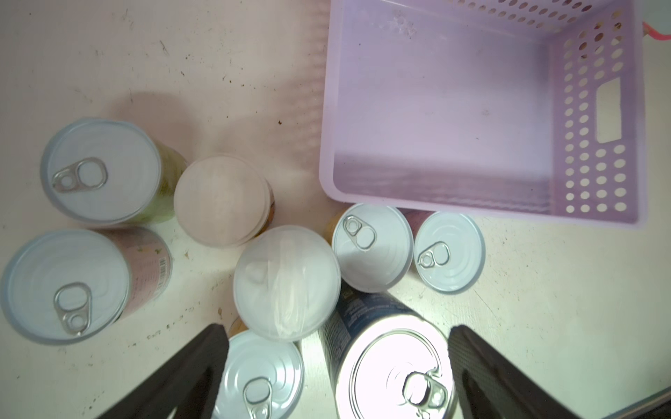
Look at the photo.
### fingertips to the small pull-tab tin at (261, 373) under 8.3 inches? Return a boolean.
True

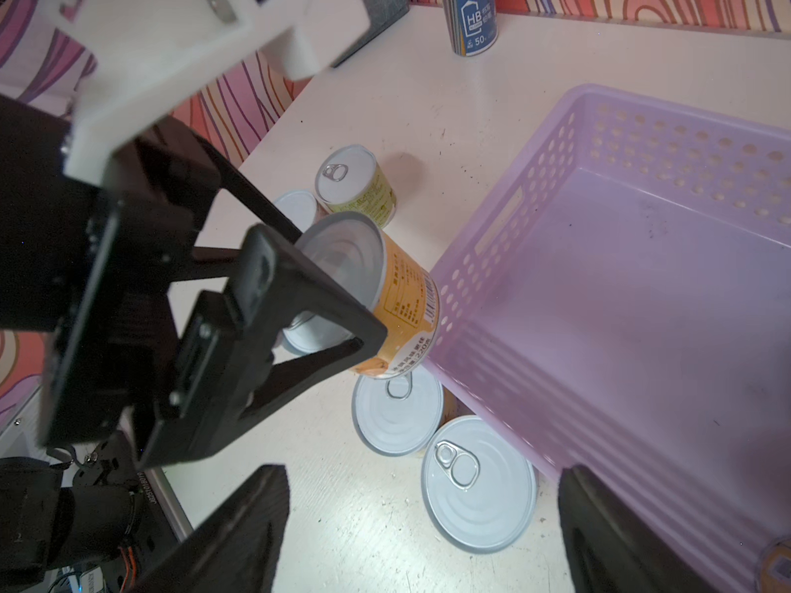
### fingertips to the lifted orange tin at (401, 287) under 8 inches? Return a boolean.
True

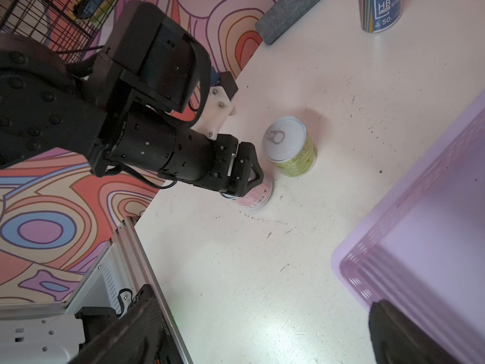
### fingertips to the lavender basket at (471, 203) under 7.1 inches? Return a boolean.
False

